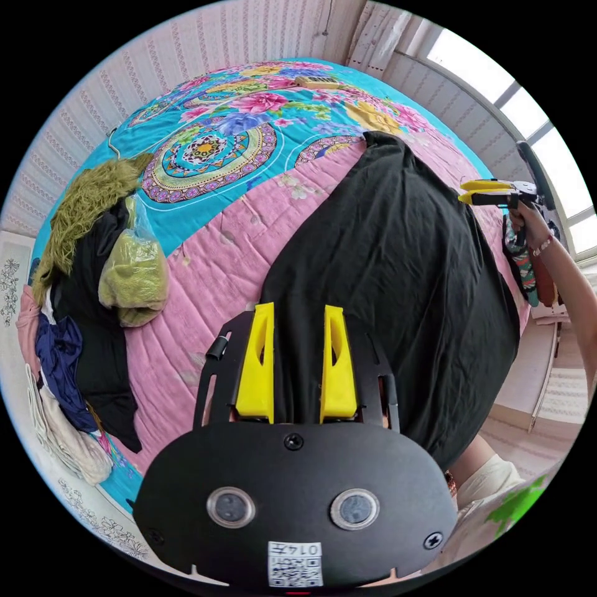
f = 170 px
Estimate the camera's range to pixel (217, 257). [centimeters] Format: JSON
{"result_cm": 26.6}
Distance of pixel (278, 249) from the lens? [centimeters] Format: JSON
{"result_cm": 27.6}
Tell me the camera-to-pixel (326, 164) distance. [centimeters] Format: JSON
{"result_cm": 31.2}
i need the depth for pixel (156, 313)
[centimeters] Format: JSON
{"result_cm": 22.9}
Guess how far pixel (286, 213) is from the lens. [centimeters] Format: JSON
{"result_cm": 28.4}
